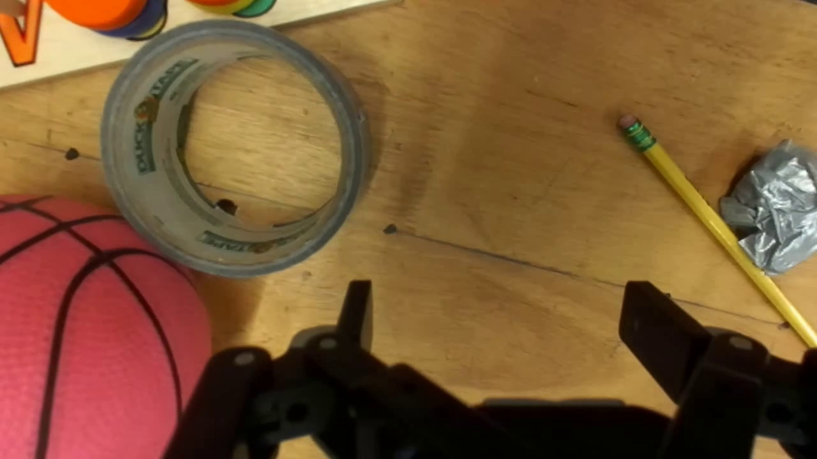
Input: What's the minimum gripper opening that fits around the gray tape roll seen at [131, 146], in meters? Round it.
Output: Maybe 0.09 meters.
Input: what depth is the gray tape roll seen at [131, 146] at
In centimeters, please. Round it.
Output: 17 centimeters from the camera.
